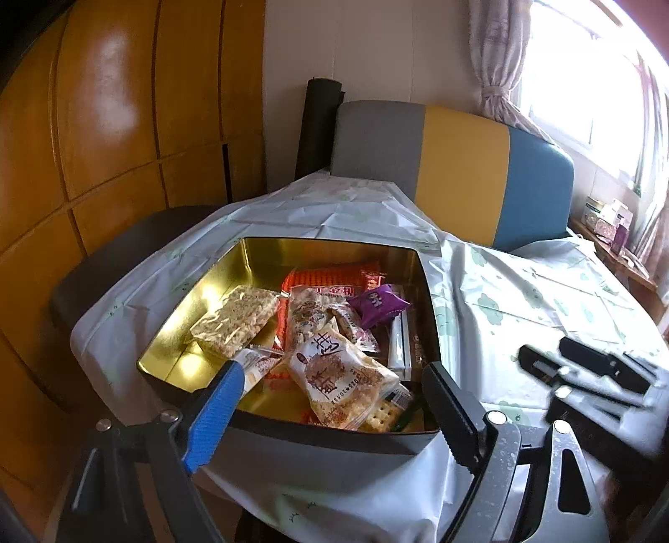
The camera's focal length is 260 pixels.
The distance from the camera to the gold tin located at (233,271) is 376 mm.
The distance from the camera to the big crackly biscuit packet located at (340,378) is 199 mm.
The distance from the camera to the orange packet located at (335,275) is 377 mm.
The distance from the camera to the purple sweet wrapper located at (379,303) is 268 mm.
